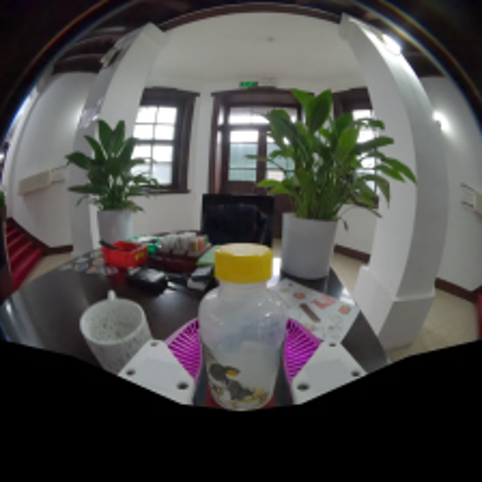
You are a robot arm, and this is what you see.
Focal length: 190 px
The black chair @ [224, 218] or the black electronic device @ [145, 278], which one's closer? That's the black electronic device.
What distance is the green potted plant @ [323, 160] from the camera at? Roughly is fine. Close to 45 centimetres.
